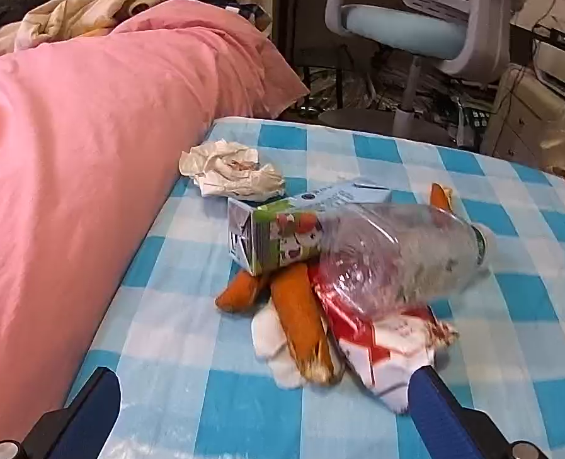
[request] what is distance between the surface at (439, 388) and the surface at (197, 427)
[cm]
[reply] 14.7 cm.
[request] what is distance between the surface at (375, 315) and the surface at (366, 55)
[cm]
[reply] 165.8 cm.
[request] closest to cam between the surface at (439, 388) and the surface at (375, 315)?
[reply] The surface at (439, 388).
